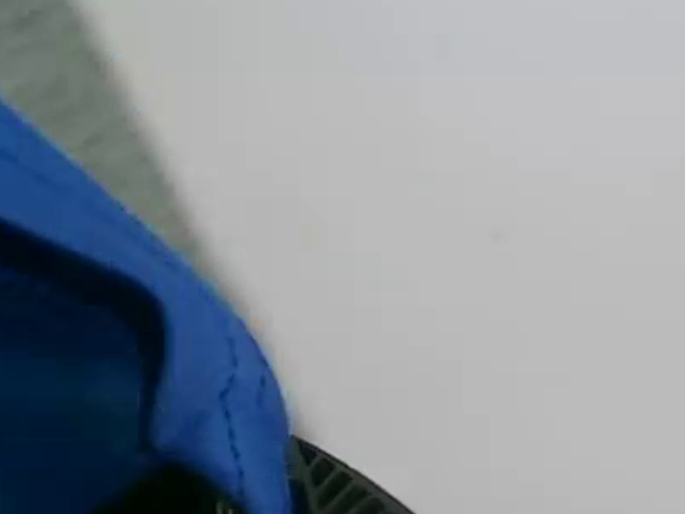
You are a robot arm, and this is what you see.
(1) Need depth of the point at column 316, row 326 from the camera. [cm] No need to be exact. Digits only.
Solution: 35
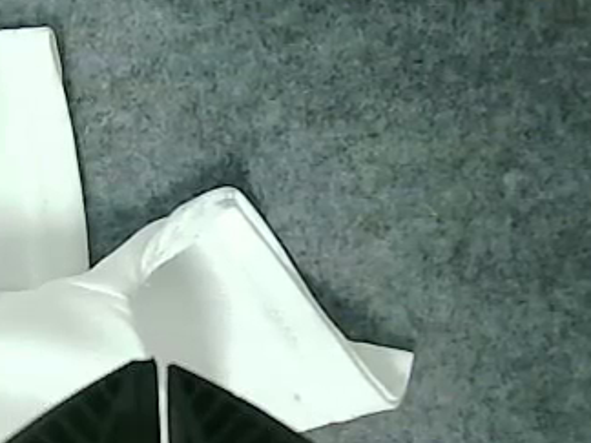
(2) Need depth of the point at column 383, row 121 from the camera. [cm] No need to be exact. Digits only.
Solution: 23
